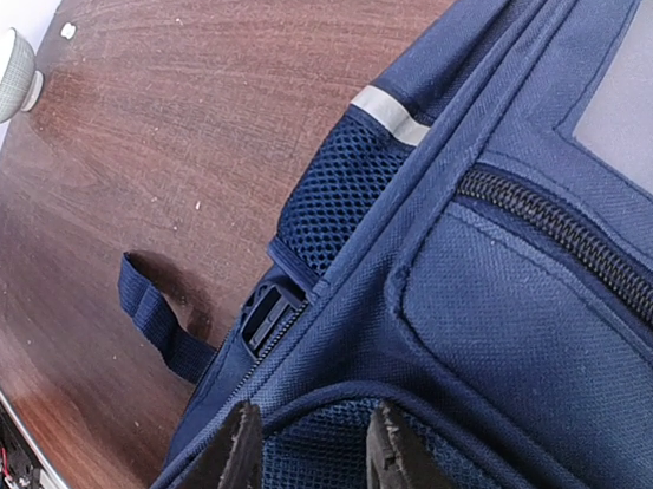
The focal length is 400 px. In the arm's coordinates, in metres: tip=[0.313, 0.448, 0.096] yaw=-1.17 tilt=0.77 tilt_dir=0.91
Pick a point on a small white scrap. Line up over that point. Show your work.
Small white scrap: at (67, 31)
Spot straight below the gripper: (323, 413)
Error right in the picture ≈ -0.318 m
Error up in the picture ≈ 0.304 m
Picture right, in the arm's axes = (cos(yaw), sin(yaw)) = (cos(-1.17), sin(-1.17)) = (0.390, -0.921)
Picture up, in the arm's axes = (-sin(yaw), cos(yaw)) = (0.921, 0.390)
Move = error right * picture right + error up * picture up = -0.318 * (0.390, -0.921) + 0.304 * (0.921, 0.390) = (0.156, 0.411) m
Target = tip + move = (0.313, 0.448) + (0.156, 0.411) = (0.469, 0.859) m
Distance to move = sqrt(0.156^2 + 0.411^2) = 0.440 m
Already lined up (within 0.02 m)? 0.440 >= 0.02, so no
